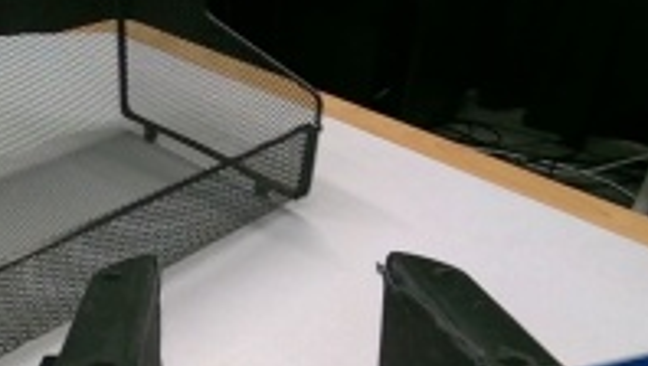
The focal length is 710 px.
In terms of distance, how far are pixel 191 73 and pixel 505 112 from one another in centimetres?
189.8

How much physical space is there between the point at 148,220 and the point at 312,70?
1.571m

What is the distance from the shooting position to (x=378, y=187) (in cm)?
48.0

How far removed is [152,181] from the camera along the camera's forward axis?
0.454 metres

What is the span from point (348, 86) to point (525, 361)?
1774mm

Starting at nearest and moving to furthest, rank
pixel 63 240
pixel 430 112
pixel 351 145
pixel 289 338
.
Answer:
pixel 63 240 → pixel 289 338 → pixel 351 145 → pixel 430 112

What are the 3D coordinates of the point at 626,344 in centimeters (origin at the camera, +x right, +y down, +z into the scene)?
(14.8, 8.2, 37.4)

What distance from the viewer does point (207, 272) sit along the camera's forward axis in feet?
1.230

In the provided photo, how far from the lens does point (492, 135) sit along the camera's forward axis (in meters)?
2.178

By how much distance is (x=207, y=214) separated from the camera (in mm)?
366

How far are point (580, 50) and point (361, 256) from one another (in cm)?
182.1

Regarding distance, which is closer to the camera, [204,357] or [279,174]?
[204,357]

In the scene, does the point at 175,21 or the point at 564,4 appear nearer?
the point at 175,21

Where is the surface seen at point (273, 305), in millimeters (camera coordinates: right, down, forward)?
(-27, 63, 359)

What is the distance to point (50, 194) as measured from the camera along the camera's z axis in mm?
424

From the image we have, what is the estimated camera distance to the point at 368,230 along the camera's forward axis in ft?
1.421

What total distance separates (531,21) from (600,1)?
17.3 cm

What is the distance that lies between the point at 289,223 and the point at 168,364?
13.7cm

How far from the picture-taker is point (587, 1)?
202.7 centimetres

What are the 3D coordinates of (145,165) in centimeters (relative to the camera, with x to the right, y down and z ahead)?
(-12.1, -1.2, 47.3)

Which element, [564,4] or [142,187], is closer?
[142,187]

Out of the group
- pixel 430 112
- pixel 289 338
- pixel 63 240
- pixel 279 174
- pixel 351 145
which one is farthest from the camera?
pixel 430 112

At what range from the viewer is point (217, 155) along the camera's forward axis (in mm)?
465
